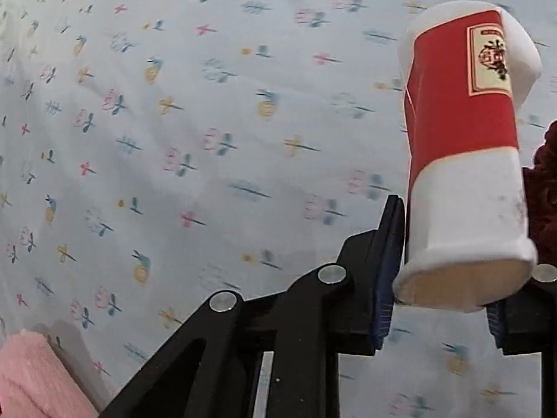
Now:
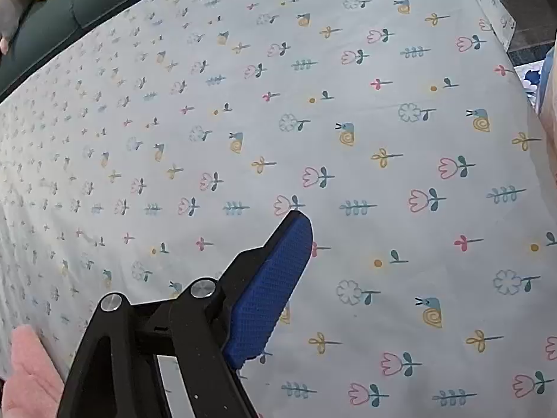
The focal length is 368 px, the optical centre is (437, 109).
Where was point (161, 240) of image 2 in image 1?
hidden
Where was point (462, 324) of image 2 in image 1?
out of view
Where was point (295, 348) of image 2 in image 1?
out of view
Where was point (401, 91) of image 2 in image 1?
out of view
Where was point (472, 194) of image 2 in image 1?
out of view
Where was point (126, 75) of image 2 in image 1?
out of view
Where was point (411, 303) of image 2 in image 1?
out of view
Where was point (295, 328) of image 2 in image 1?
out of view
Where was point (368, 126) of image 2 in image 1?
out of view
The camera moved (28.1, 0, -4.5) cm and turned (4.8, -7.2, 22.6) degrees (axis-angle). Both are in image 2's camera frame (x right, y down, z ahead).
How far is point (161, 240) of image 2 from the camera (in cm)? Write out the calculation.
Same point in image 1: hidden, so can't triangulate
Estimated depth ≈ 22.2 cm
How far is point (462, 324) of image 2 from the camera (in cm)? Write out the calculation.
Same point in image 1: out of view, so can't triangulate
Estimated depth ≈ 19.0 cm
